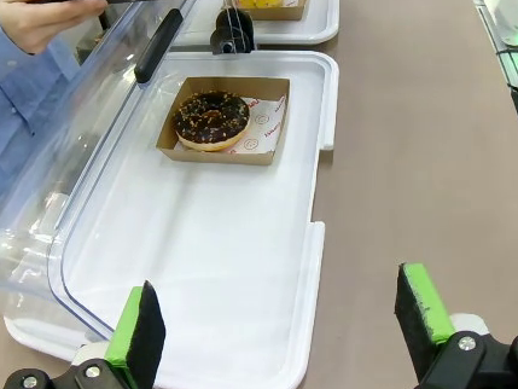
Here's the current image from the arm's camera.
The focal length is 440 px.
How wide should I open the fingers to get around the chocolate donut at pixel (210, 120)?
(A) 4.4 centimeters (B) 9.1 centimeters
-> B
